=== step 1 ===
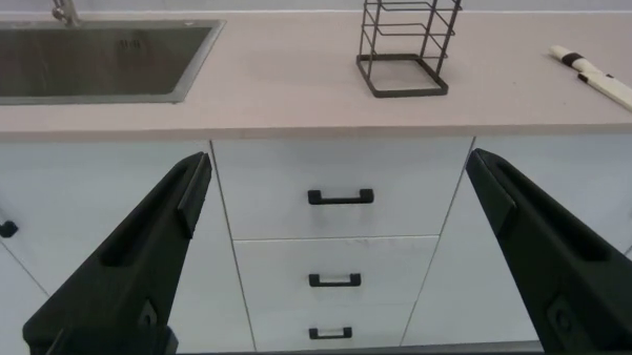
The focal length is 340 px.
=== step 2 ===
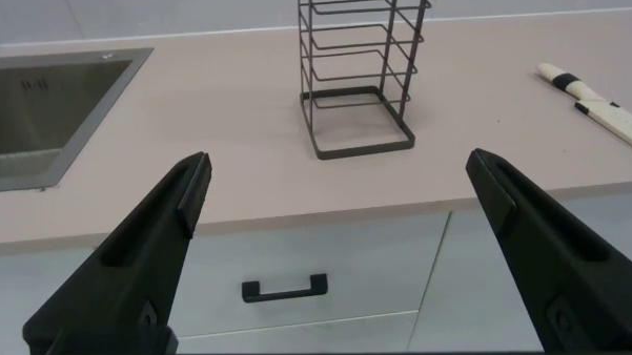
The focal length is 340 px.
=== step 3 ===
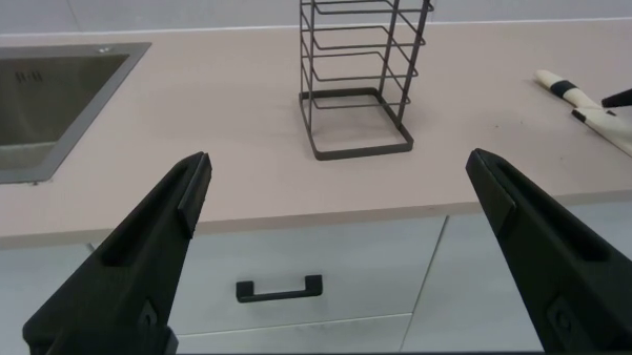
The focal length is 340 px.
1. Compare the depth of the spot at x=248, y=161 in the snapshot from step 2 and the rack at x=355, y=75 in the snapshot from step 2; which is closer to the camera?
the spot at x=248, y=161 in the snapshot from step 2
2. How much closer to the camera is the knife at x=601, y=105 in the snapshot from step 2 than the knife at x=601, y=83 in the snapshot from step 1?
98 millimetres
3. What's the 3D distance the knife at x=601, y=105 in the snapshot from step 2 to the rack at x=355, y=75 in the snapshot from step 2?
around 338 millimetres
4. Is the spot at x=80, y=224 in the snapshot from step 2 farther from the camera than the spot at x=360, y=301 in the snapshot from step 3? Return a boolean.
false
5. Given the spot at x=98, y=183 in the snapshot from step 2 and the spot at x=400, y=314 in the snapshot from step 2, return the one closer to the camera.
the spot at x=98, y=183 in the snapshot from step 2
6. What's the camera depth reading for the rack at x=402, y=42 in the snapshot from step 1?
around 731 millimetres
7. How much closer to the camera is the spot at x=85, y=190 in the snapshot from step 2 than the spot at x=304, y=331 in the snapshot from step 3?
127 millimetres
